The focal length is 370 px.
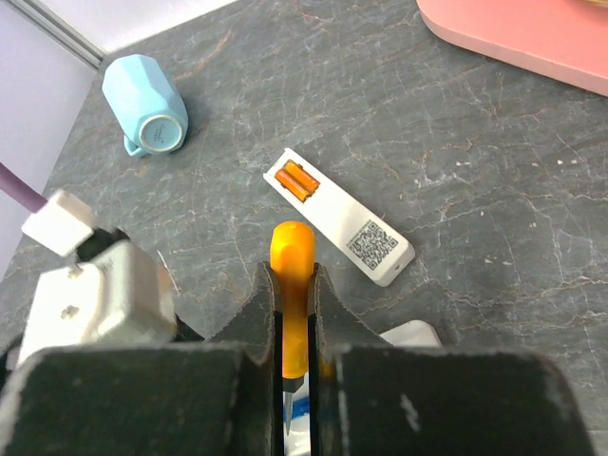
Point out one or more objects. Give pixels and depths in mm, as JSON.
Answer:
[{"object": "screwdriver", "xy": [292, 249], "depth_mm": 126}, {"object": "blue mug", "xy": [153, 114], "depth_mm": 394}]

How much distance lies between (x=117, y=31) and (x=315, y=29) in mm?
463

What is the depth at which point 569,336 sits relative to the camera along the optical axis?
197 mm

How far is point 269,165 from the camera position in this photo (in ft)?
1.181

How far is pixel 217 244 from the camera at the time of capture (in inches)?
14.04

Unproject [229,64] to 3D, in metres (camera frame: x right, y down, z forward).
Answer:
(-0.092, -0.206, 0.464)

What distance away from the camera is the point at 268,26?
452 millimetres

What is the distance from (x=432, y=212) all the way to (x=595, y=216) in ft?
0.300

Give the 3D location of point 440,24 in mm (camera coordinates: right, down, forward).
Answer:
(107, -158, 285)

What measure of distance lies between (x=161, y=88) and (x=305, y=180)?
0.225 meters

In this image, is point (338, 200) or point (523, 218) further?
point (338, 200)

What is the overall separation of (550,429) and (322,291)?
0.092 m

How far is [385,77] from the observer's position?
0.329 m

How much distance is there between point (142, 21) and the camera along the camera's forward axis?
0.630 m

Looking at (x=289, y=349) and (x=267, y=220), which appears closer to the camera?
(x=289, y=349)

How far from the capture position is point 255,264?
32.4 cm

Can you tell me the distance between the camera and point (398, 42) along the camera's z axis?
0.337 meters

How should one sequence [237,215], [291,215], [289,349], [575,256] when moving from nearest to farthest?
[289,349]
[575,256]
[291,215]
[237,215]
